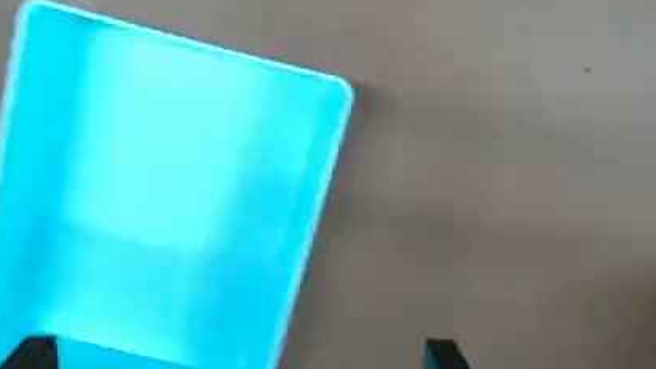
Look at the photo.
Ignoring sideways offset, the blue tray at x=163, y=163 is ahead of the fingertips along the tool axis by 16 inches.
The blue tray at x=163, y=163 is positioned to the gripper's left.
